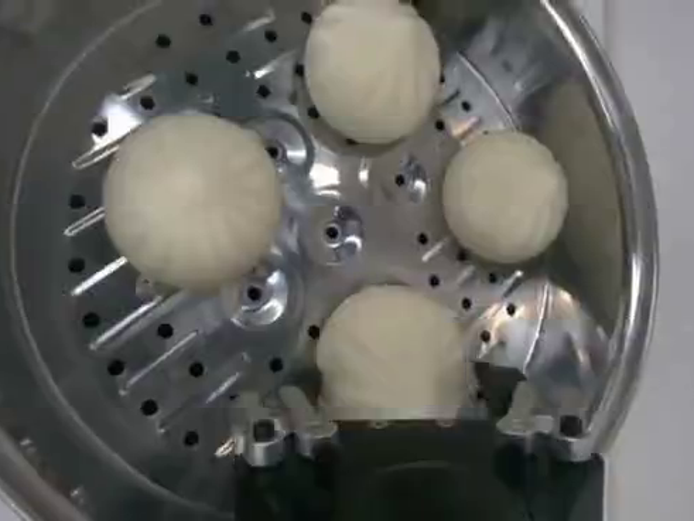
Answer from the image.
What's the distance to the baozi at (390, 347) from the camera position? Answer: About 20.8 centimetres.
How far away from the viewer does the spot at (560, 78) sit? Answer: 24.8 centimetres or so.
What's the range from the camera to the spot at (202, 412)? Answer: Looks like 22.3 centimetres.
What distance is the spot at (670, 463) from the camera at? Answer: Roughly 38.5 centimetres from the viewpoint.
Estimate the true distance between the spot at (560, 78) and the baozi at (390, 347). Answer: approx 17.3 centimetres
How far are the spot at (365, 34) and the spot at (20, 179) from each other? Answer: 16.3 centimetres
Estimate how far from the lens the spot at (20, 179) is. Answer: It's roughly 20.0 centimetres from the lens.
